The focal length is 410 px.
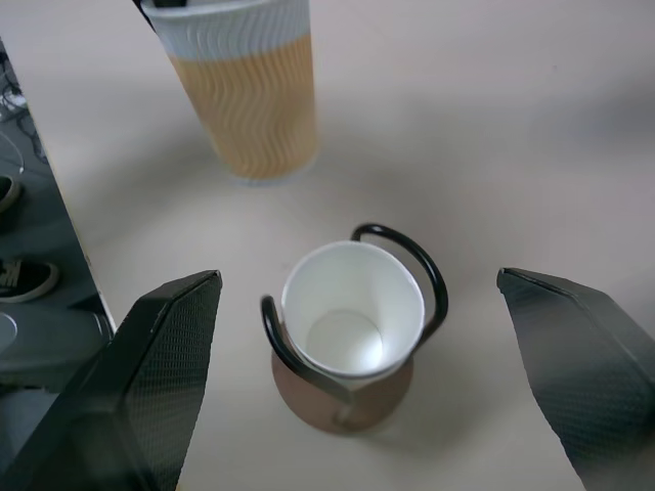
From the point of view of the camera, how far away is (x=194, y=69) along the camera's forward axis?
17.5 cm

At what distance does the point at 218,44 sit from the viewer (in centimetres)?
16.3

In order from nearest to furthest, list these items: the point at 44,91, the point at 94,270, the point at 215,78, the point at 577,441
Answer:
the point at 577,441, the point at 215,78, the point at 94,270, the point at 44,91

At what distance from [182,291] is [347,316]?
0.240 meters

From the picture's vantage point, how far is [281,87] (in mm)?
186

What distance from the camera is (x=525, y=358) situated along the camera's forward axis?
0.295 ft

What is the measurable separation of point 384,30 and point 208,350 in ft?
1.661

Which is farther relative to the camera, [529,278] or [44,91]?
[44,91]

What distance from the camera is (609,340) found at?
0.214 feet

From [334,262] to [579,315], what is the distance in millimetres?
170

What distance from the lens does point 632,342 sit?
64 millimetres

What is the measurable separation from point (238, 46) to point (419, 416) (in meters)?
0.252

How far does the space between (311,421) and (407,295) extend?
12.2 cm

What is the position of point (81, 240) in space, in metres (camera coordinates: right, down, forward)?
(-0.209, -0.004, 0.349)

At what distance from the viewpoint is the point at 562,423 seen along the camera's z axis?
76 millimetres

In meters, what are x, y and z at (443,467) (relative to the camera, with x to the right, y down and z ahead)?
(0.080, 0.147, 0.263)

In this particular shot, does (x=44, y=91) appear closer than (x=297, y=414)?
No

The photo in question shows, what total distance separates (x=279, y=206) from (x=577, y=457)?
1.027ft

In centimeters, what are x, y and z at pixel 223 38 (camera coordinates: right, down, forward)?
(-3.9, -8.3, 16.1)

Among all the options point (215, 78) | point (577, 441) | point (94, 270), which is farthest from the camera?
point (94, 270)

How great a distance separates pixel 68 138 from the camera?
40.6 centimetres

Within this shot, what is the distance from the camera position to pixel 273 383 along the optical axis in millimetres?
289
